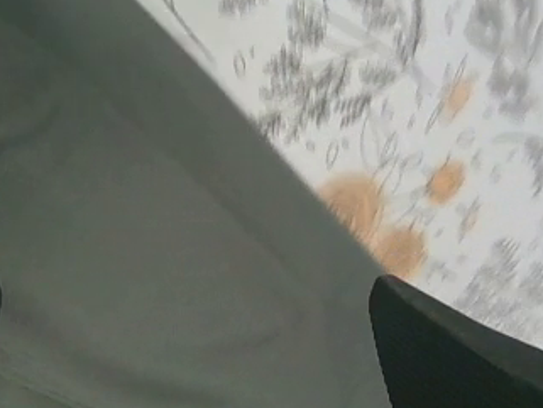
Would you say the grey t-shirt at (48, 236) is left or right of the gripper?
=> left
Along the tool's pointing axis, how far past the tip is the grey t-shirt at (48, 236) (centimetres)?
=> 5
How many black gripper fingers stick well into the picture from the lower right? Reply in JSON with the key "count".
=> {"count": 1}
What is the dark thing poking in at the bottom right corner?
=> Probably a black gripper finger
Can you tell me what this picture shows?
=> A close-up of dark grey-green fabric lying on a white surface printed with grey plant-like shapes and orange spots, with a black gripper finger at the lower right.
